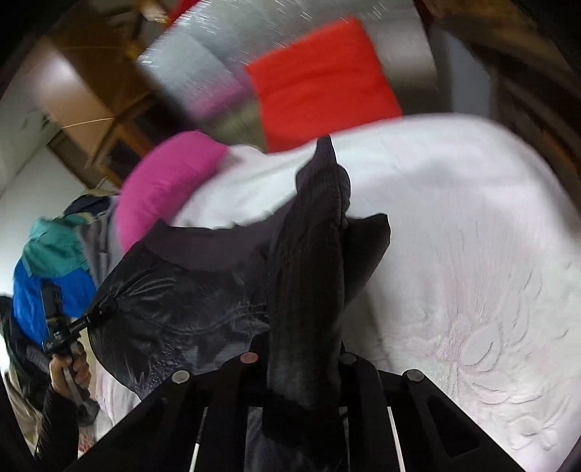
> Figure out whether the white bedspread at (472, 254) or the pink cushion at (163, 181) is nearer the camera.
(a) the white bedspread
(b) the pink cushion
(a) the white bedspread
> How far does the surface at (320, 118) lie from the point of view of this shot?
(a) 7.1 in
(b) 11.6 in
(c) 19.0 in
(d) 4.4 in
(c) 19.0 in
> From this vantage point, how far off is the surface at (174, 188)?
(a) 17.0 in
(b) 33.0 in
(c) 64.1 in
(d) 124.2 in
(a) 17.0 in
> Let me know whether the surface at (334, 110) is farther from the camera than 8 in.
(a) No
(b) Yes
(b) Yes
> the surface at (453, 299) or the surface at (342, 81) nearer to camera
(a) the surface at (342, 81)
(b) the surface at (453, 299)
(b) the surface at (453, 299)
> How far off is the surface at (302, 84) from whoever took this picture?
(a) 18.5 in
(b) 28.1 in
(a) 18.5 in
> The surface at (271, 103) is how far from the camera?
(a) 75.7 in
(b) 39.8 in
(c) 21.0 in
(d) 143.9 in
(c) 21.0 in
